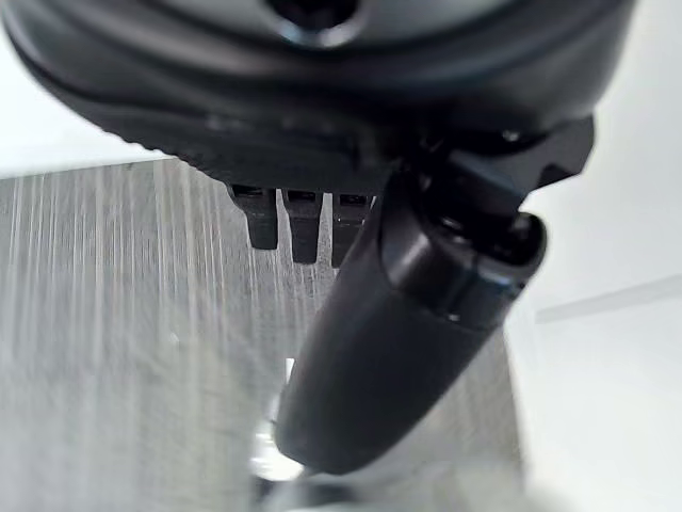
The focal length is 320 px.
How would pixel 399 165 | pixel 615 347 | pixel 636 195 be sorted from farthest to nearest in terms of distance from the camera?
pixel 615 347 > pixel 636 195 > pixel 399 165

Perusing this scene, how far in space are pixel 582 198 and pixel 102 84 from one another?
0.49 meters

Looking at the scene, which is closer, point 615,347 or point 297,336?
point 615,347

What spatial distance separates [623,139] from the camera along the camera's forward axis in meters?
0.34

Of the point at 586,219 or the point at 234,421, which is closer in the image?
the point at 586,219

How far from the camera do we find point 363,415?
0.254ft

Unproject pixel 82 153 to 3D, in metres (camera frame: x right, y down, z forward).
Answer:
(-0.525, -0.223, 0.619)

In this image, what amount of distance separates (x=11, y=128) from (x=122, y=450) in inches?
24.08

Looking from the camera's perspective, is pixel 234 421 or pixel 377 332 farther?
pixel 234 421

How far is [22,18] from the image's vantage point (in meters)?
0.04

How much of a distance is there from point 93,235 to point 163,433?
1.218ft

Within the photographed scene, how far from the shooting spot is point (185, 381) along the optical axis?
1.801 feet

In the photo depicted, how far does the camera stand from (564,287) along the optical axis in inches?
18.05

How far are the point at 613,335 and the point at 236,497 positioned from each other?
0.60m

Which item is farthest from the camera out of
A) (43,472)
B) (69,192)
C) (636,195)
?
(69,192)

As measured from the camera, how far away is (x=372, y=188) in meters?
0.07

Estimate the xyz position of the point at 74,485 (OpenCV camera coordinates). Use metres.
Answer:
(-0.443, 0.341, 0.500)

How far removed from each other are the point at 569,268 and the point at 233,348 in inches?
21.34

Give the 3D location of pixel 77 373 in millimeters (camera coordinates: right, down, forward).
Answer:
(-459, 173, 532)

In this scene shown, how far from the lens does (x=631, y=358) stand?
35.5cm

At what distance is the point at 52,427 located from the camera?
51.2cm

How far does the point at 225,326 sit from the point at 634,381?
0.58m

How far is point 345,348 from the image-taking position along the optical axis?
0.223 ft
